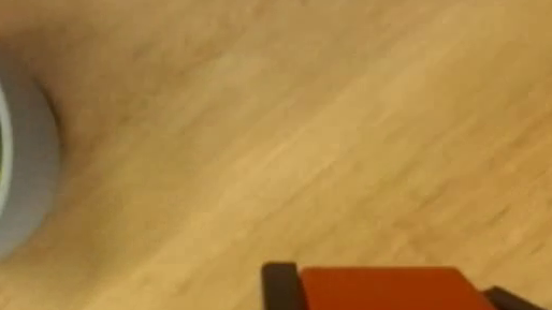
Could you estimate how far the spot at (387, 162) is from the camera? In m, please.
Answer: Around 0.254 meters.
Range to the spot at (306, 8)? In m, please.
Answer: Around 0.258 meters.
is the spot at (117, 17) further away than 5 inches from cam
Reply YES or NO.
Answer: YES.
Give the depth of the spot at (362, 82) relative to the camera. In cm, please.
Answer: Around 25.5 centimeters.
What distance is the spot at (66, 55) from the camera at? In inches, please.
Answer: Around 10.4 inches.
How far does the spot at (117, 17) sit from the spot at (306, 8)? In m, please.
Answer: Around 0.062 meters.
